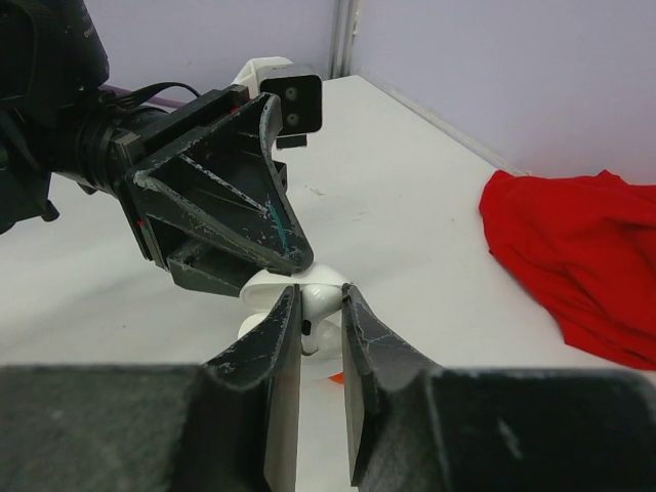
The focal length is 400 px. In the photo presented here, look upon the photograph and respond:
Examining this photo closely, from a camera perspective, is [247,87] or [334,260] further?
[334,260]

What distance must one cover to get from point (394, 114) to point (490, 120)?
0.529 ft

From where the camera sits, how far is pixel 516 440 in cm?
3.0

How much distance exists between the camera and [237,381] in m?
0.065

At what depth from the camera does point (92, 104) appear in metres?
0.221

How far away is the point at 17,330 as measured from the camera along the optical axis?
33.5 cm

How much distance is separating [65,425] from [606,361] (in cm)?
45.1

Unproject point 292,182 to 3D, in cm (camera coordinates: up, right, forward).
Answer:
(8.2, -4.5, 51.3)

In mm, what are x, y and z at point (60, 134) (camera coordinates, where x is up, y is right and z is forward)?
(63, -148, 220)

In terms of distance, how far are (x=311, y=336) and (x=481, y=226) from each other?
1.271ft

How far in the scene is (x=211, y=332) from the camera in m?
0.352

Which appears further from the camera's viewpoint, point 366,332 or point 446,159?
point 446,159

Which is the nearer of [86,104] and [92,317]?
[86,104]

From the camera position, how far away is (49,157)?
0.760ft

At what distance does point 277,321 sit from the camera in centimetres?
10.4

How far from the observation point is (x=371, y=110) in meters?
0.664

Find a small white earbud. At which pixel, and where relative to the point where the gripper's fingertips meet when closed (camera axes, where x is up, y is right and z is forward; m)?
[321, 296], offset (-0.001, -0.001, -0.001)

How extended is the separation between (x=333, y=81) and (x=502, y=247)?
1.486 ft
